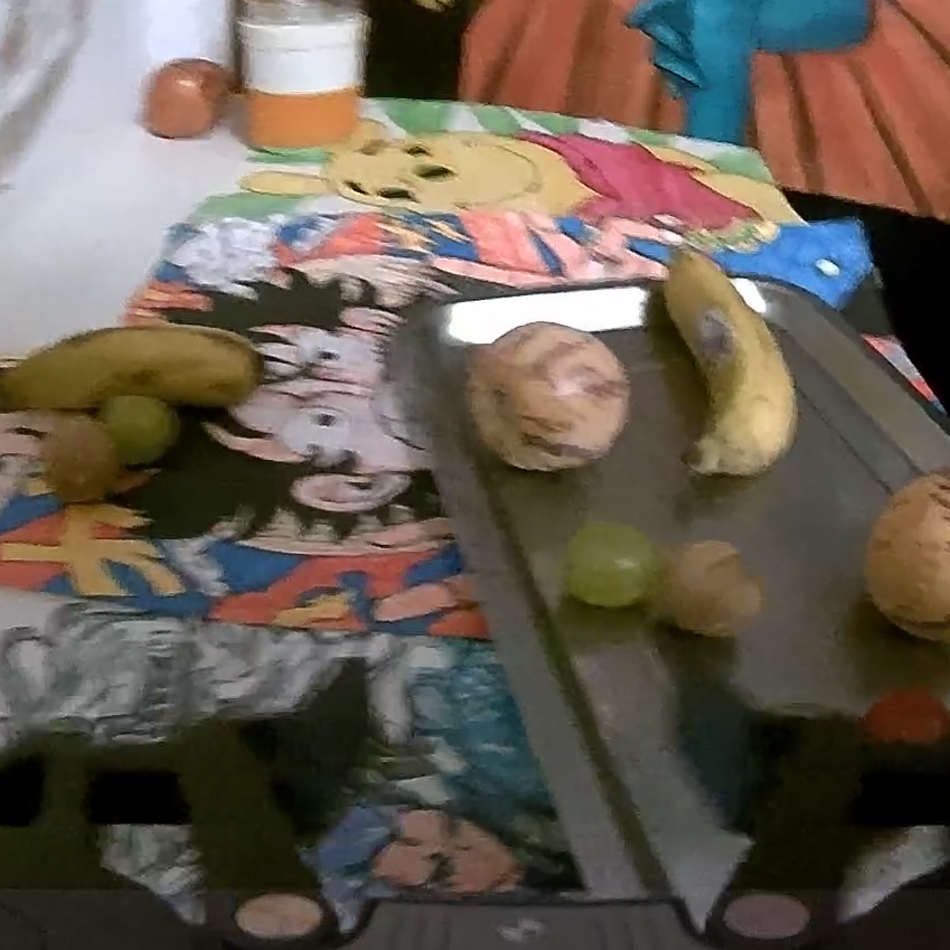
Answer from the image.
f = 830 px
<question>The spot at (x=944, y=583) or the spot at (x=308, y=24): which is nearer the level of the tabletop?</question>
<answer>spot at (x=944, y=583)</answer>
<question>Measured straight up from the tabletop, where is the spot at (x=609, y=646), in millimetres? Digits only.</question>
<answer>0</answer>
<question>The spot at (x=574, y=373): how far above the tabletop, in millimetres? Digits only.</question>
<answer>41</answer>
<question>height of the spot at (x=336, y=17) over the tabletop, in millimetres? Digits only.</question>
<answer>96</answer>
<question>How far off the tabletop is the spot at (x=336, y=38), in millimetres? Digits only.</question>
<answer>82</answer>
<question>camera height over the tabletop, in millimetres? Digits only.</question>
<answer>181</answer>
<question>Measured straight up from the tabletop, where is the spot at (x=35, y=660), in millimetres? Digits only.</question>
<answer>0</answer>
